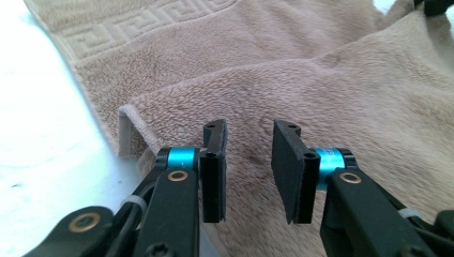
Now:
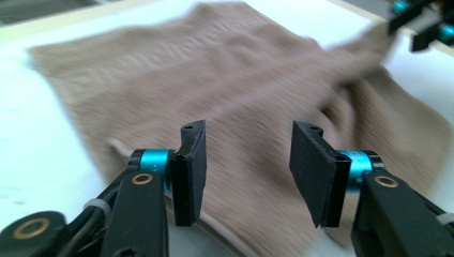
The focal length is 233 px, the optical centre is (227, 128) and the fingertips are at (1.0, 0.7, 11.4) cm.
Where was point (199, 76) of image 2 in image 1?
[229, 35]
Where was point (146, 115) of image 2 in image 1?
[165, 80]
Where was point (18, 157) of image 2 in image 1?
[18, 129]
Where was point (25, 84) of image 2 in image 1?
[24, 41]
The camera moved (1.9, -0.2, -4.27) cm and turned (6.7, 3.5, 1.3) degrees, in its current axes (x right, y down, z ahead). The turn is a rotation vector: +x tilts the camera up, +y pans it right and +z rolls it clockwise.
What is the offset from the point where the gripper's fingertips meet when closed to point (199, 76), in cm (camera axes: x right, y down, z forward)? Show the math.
Match in image 1: (229, 35)
Lens distortion: small
Corrected for the turn = (229, 35) rotated by (-6.7, -3.5, -1.3) degrees = (213, 65)
Disparity in x = 213 - 199 = 14 px
Pixels from centre = 213 - 227 = -14 px
Depth = (focal length * move right - pixels from centre * move ahead) / disparity = (233 * 1.9 - (-14) * (-4.27)) / 14 = (442.7 - 59.78) / 14 = 382.92 / 14 = 27.4 cm
Right of the camera = (x - centre x) * depth / focal length = (199 - 227) * 27.4 / 233 = -3.3 cm
Down from the camera = (y - centre y) * depth / focal length = (76 - 128) * 27.4 / 233 = -6.1 cm
Offset = (right, down, depth) - fingertips = (-3.3, -6.1, 27.4) - (1.0, 0.7, 11.4) = (-4.3, -6.8, 16.0) cm
If I closed now, would that point be between the fingertips? no
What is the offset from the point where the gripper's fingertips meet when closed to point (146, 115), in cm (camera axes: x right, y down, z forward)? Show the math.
Match in image 1: (165, 80)
Lens distortion: small
Corrected for the turn = (165, 80) rotated by (-6.7, -3.5, -1.3) degrees = (150, 109)
Disparity in y = 109 - 115 = -6 px, too small to triangulate
Depth ~ 23.1 cm
Right of the camera = (x - centre x) * depth / focal length = (146 - 227) * 23.1 / 233 = -8.0 cm
Down from the camera = (y - centre y) * depth / focal length = (115 - 128) * 23.1 / 233 = -1.3 cm
Offset = (right, down, depth) - fingertips = (-8.0, -1.3, 23.1) - (1.0, 0.7, 11.4) = (-9.0, -2.0, 11.7) cm
If I closed now, would that point be between the fingertips? no
